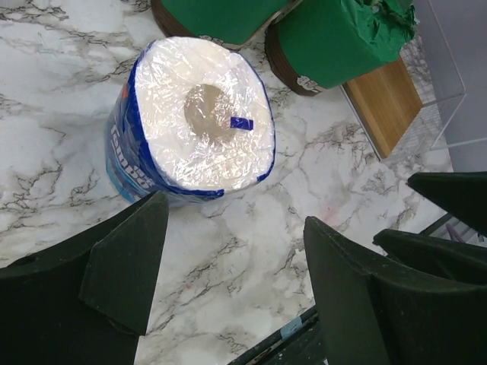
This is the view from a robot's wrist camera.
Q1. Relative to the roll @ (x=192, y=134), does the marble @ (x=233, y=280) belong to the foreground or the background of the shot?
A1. the background

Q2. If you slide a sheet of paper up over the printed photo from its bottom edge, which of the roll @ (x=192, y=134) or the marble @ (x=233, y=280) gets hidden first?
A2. the marble

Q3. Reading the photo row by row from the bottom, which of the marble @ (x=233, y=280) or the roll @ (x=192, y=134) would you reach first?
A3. the marble

